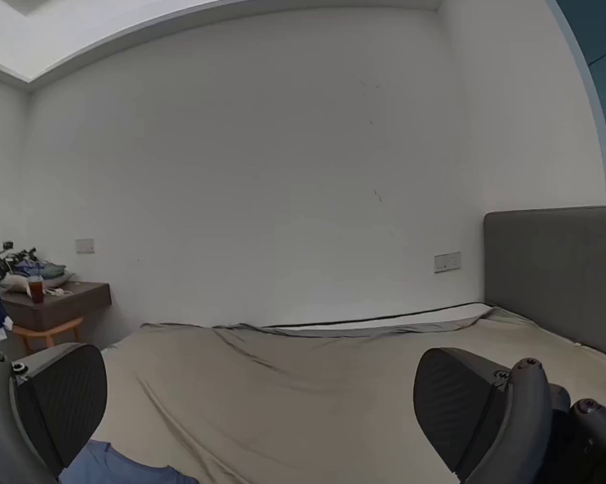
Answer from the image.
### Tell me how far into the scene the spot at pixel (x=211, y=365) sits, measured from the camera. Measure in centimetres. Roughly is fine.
About 101 centimetres.

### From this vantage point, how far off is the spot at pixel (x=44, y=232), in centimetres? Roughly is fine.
About 141 centimetres.

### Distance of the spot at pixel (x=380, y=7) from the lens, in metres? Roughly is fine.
About 1.28 metres.

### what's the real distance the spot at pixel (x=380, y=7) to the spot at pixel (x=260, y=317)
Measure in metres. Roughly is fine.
About 2.01 metres.

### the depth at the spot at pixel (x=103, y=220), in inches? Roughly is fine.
About 55 inches.

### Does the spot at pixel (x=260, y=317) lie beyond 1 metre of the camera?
Yes.

